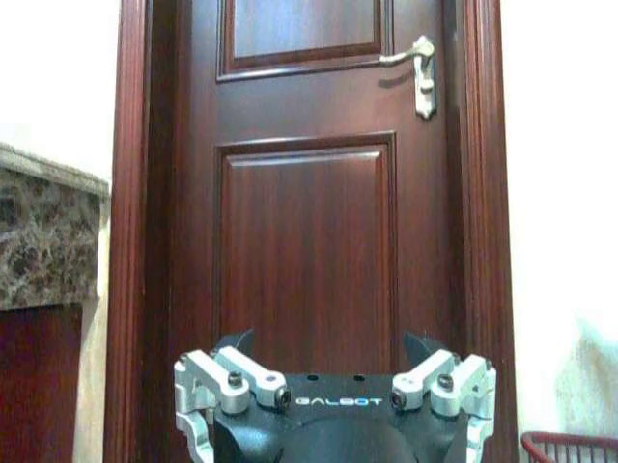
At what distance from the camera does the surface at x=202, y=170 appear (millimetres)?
827 mm
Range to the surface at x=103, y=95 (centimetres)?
77.5 cm
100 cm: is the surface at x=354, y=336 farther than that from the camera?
no
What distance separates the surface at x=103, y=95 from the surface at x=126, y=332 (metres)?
0.441 m
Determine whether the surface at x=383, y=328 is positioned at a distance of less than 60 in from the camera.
yes
